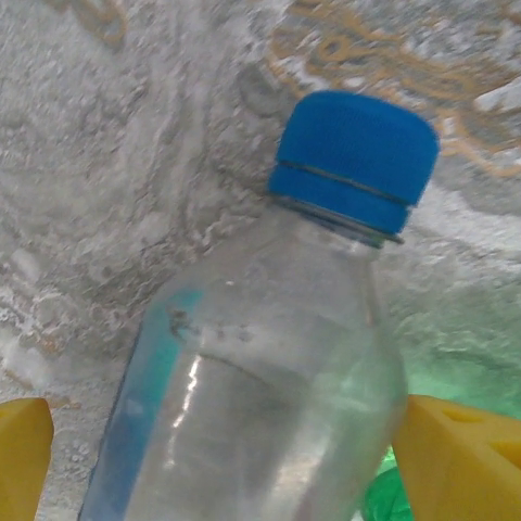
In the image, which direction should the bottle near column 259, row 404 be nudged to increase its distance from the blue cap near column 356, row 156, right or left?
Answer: left
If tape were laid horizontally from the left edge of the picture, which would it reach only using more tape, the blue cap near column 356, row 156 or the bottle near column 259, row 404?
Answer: the blue cap
